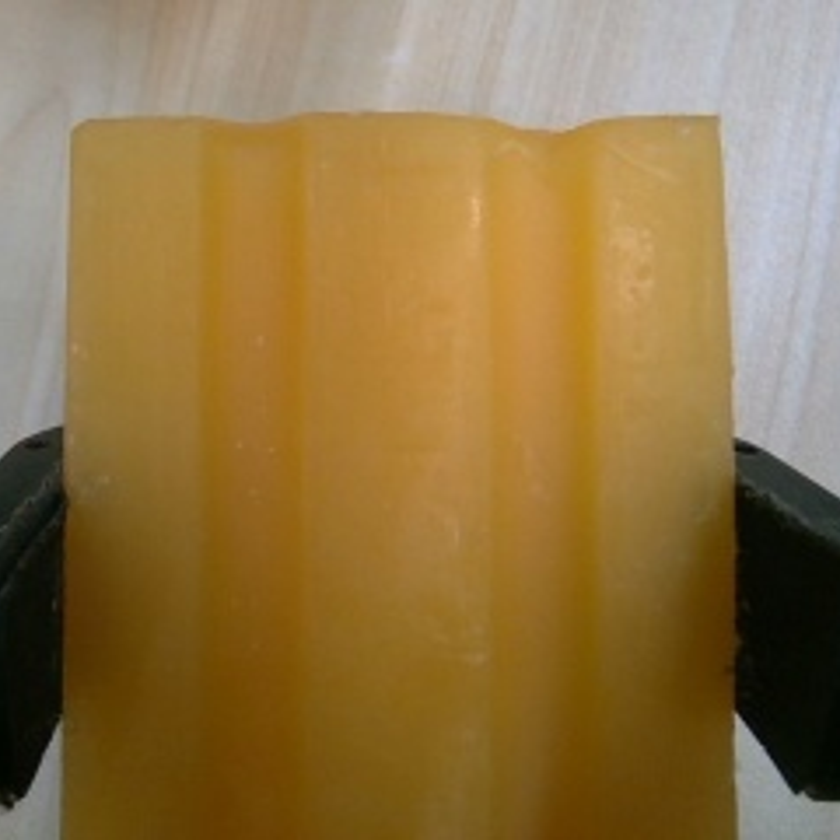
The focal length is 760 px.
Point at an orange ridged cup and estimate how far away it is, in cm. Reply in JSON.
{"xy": [393, 474], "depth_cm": 7.3}
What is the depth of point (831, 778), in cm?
7.0
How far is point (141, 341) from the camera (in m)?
0.077
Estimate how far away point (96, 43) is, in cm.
15.9
